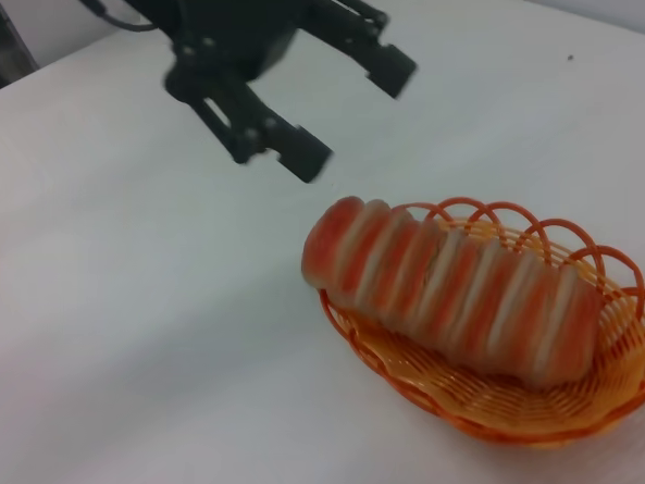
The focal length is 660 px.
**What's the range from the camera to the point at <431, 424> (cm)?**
32.6 centimeters.

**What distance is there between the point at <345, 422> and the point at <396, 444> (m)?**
0.030 meters.

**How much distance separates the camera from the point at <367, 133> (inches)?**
21.0 inches.

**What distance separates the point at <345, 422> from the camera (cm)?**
34.0 centimeters.

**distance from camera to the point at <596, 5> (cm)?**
56.7 centimeters.

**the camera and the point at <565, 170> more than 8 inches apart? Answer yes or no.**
Yes.

